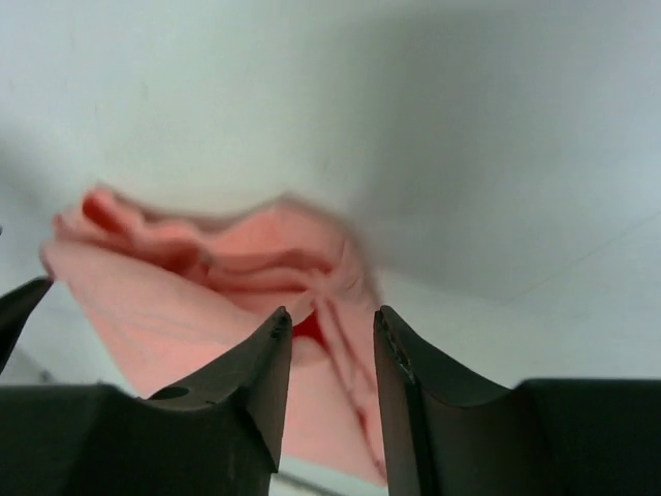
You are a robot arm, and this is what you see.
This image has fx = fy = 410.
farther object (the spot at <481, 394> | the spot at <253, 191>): the spot at <253, 191>
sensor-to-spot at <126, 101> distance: 20 cm
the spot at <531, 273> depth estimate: 16 cm
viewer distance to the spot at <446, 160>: 14 cm
